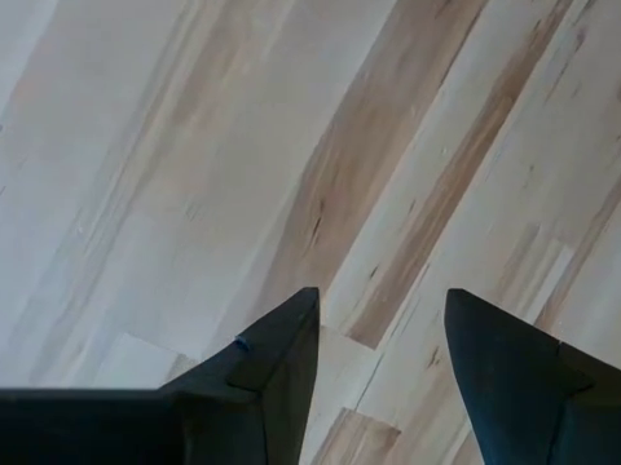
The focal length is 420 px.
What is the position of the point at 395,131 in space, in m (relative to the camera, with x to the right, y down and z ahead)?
(0.048, -0.057, 0.232)

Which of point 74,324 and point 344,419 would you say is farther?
point 344,419

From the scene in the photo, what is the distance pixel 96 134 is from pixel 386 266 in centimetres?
16.6

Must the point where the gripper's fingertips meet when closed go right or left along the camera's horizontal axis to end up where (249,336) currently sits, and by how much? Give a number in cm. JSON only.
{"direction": "left", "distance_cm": 3.2}

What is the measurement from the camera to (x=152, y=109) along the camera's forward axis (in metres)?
0.217

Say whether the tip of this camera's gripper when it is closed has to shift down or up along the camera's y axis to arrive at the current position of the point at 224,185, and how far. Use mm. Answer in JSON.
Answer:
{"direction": "up", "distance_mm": 45}

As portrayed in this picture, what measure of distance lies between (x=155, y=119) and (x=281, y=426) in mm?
189

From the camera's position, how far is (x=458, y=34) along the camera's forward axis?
22.8cm

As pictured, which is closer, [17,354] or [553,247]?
[17,354]

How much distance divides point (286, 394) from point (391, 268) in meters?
0.182

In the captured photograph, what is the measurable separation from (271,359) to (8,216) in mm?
207

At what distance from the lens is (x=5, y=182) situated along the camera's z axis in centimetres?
21.5

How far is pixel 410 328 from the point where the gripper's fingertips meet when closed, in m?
0.155

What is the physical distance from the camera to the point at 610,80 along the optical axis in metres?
0.242

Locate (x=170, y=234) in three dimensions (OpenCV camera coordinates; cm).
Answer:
(-7.3, 0.1, 22.8)

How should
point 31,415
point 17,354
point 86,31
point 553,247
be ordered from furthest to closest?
1. point 553,247
2. point 17,354
3. point 86,31
4. point 31,415

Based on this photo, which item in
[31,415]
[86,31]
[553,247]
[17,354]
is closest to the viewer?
[31,415]

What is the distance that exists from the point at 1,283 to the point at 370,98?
0.211 meters

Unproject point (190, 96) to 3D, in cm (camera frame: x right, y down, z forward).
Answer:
(-6.0, -6.9, 21.8)

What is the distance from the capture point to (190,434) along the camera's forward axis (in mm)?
37

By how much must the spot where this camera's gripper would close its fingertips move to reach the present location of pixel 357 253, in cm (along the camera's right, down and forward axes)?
(0.7, -0.8, 13.3)

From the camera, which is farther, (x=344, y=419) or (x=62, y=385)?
(x=344, y=419)

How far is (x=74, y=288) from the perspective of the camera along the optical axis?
227 millimetres

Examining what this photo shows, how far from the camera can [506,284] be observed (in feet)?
0.836

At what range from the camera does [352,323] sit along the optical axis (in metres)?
0.247

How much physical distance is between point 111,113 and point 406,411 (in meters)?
0.239

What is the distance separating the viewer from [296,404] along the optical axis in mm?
79
